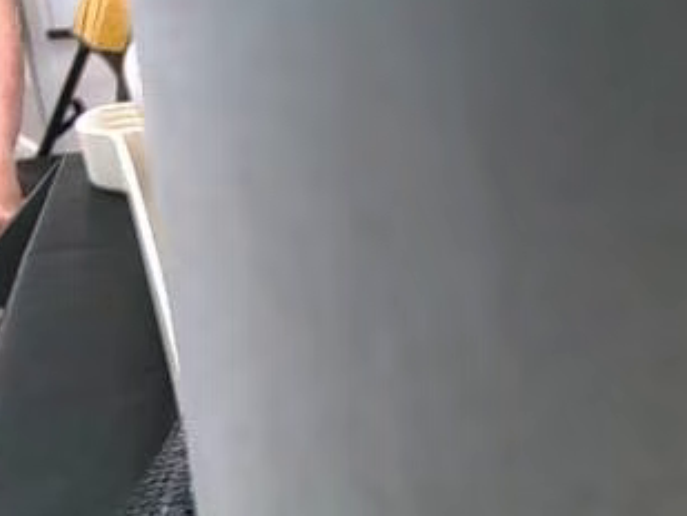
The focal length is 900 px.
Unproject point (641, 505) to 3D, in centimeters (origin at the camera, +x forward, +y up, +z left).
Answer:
(5.2, -1.5, -1.8)

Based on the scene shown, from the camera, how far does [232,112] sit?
0.167 feet

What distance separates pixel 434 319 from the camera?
0.050 metres

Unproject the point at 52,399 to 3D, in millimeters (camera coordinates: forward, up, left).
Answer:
(318, -49, 101)

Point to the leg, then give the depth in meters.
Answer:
(616,250), 0.048 meters

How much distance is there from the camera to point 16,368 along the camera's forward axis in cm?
33.6

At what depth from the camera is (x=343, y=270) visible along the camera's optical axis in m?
0.051

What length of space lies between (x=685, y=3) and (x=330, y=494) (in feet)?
0.113

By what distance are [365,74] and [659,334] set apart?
21 mm

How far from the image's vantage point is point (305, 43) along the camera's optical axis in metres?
0.048

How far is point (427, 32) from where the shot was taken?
0.152 ft

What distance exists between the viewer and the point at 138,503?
2.82 inches

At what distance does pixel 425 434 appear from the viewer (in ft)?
0.172

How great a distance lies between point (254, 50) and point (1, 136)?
115.3 centimetres
